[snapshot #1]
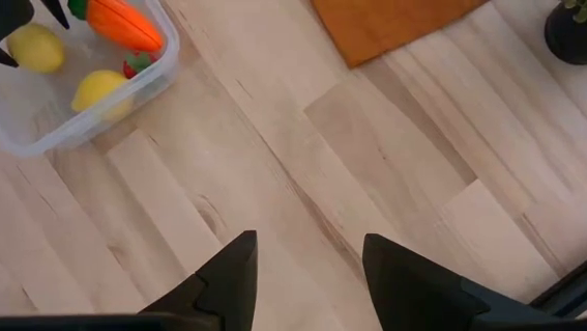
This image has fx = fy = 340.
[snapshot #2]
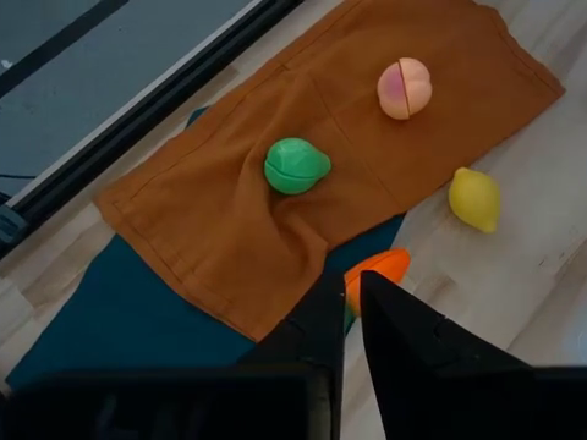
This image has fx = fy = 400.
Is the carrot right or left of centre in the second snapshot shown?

right

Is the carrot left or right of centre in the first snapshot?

left

